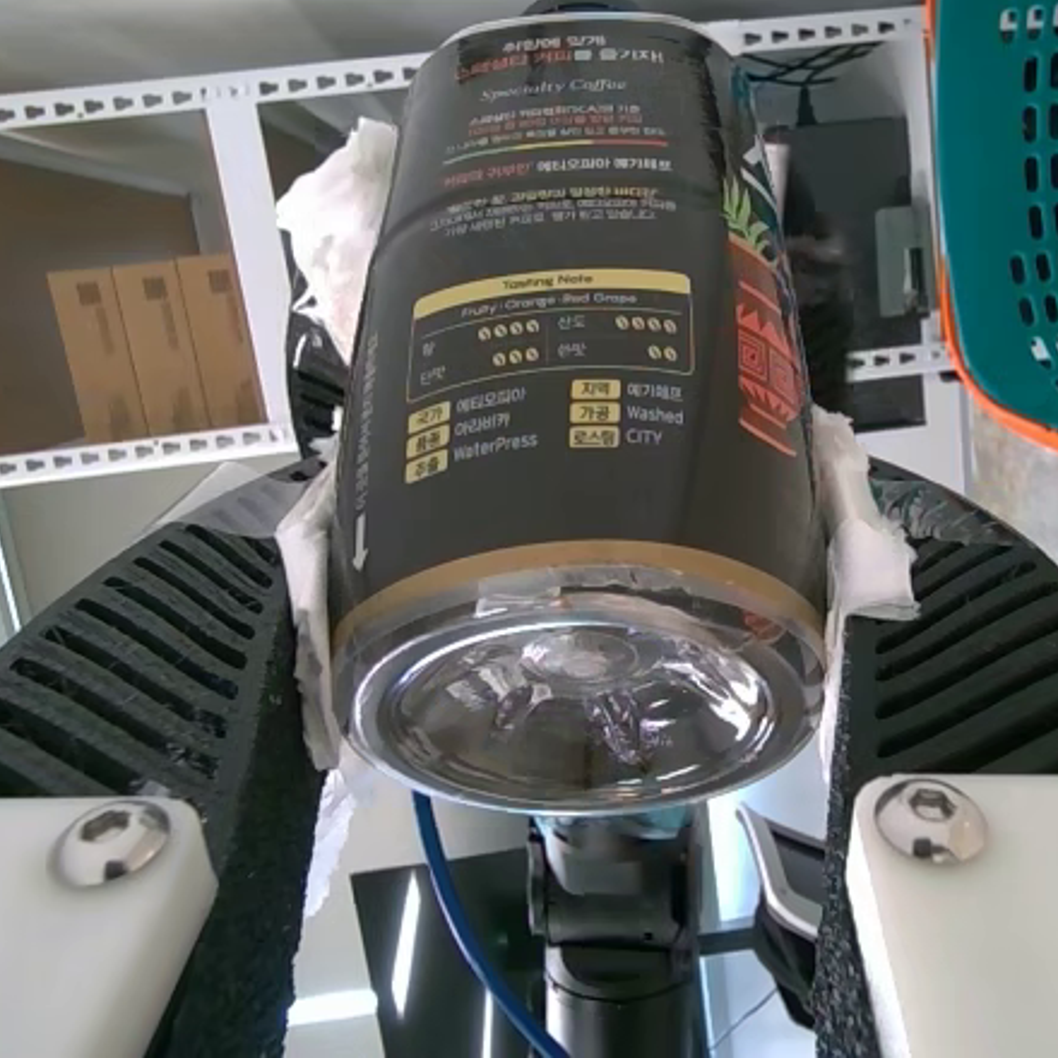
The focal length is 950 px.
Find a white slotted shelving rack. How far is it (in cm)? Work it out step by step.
Position in the image: (232, 97)
Edge pixels: (150, 82), (188, 462)
Size in pixels = sqrt((188 - 150)^2 + (462 - 82)^2) = 382 px
Real size ≈ 41.4 cm
Distance from the camera = focal length * real size / size in pixels = 950 * 41.4 / 382 = 103.0 cm
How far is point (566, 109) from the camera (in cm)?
11.7
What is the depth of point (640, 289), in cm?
10.3
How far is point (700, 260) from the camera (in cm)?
10.8
